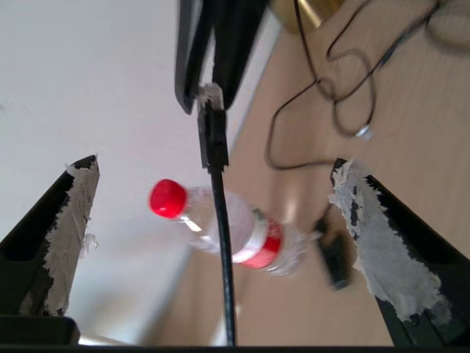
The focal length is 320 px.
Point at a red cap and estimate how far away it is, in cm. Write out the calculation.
Position in the image: (167, 197)
Edge pixels: (162, 216), (174, 181)
Size in pixels = √((174 − 162)² + (216 − 181)²) = 37 px
Real size ≈ 3.2 cm
Depth = focal length × real size ÷ size in pixels = 320 × 3.2 ÷ 37 = 27.7 cm
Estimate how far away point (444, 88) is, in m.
0.34
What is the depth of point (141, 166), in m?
0.46
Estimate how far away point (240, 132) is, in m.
0.55
